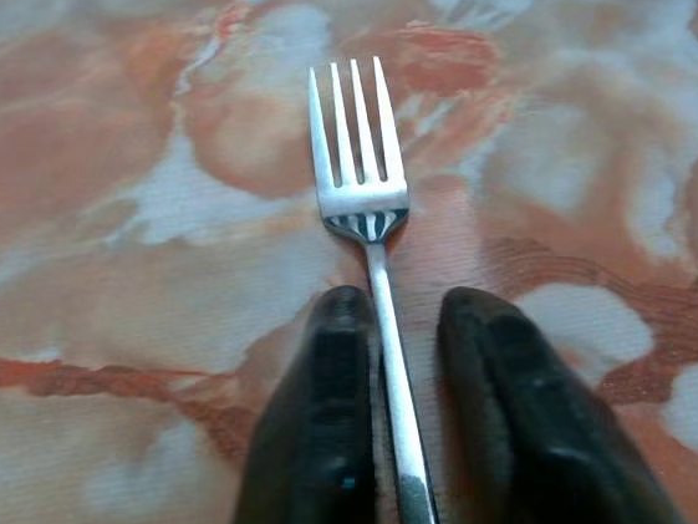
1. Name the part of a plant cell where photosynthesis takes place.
The chloroplast
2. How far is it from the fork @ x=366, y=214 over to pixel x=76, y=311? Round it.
3 inches
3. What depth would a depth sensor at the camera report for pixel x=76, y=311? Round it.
5 inches
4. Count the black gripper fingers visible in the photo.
There are two black gripper fingers.
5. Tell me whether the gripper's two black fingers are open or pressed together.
The gripper's fingers are open, with a gap between them.
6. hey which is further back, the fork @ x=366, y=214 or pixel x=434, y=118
Pixel x=434, y=118
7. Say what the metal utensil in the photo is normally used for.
Picking up and eating food
